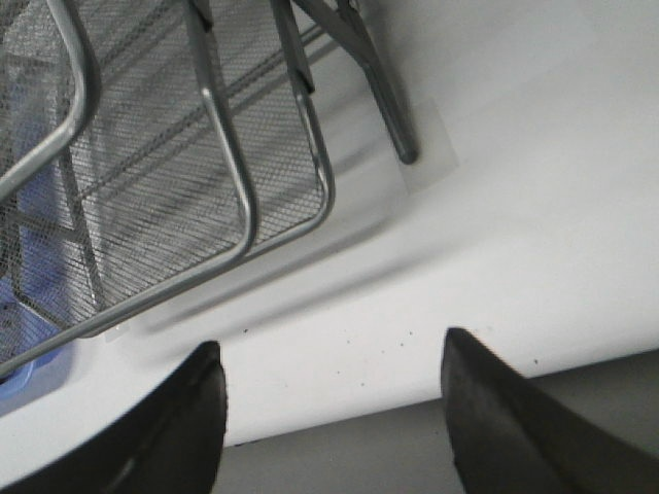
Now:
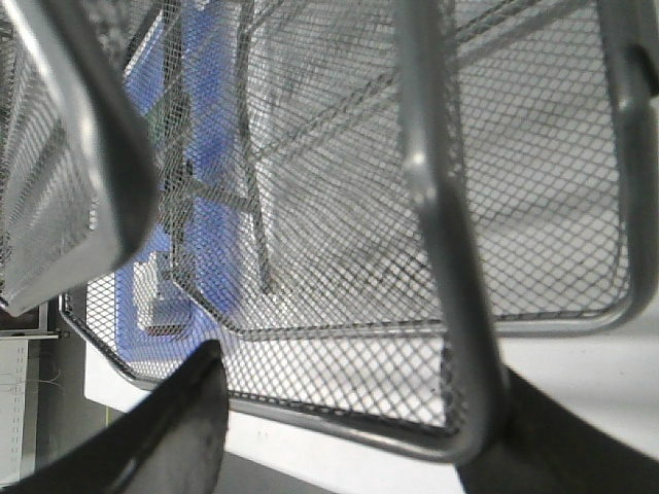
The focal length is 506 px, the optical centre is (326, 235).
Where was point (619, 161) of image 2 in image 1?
[304, 126]
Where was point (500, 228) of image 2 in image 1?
[273, 207]
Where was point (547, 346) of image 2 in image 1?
[307, 271]
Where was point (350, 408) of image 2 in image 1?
moved
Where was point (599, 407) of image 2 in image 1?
[338, 296]
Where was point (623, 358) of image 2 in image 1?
[345, 262]
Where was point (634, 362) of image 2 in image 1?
[350, 263]
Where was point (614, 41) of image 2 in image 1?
[290, 70]
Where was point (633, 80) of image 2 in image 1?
[300, 86]
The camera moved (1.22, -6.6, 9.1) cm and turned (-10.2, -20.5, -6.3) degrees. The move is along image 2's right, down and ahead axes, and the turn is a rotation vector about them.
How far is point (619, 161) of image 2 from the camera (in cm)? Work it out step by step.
Match in image 1: (304, 126)
Lens distortion: small
Corrected for the turn = (304, 126) rotated by (10.2, 20.5, 6.3) degrees = (514, 26)
Disparity in y = 26 - 161 = -135 px
Pixels from centre = 26 - 235 = -209 px
Depth = (focal length * move down - pixels from centre * move ahead) / disparity = (506 * (-6.6) - (-209) * 9.1) / (-135) = (-3339.6 - (-1901.9)) / (-135) = -1437.7 / (-135) = 10.6 cm
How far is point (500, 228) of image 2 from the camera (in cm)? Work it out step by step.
Match in image 1: (273, 207)
Lens distortion: small
Corrected for the turn = (273, 207) rotated by (10.2, 20.5, 6.3) degrees = (467, 116)
Disparity in y = 116 - 228 = -112 px
Pixels from centre = 116 - 235 = -119 px
Depth = (focal length * move down - pixels from centre * move ahead) / disparity = (506 * (-6.6) - (-119) * 9.1) / (-112) = (-3339.6 - (-1082.9)) / (-112) = -2256.7 / (-112) = 20.1 cm
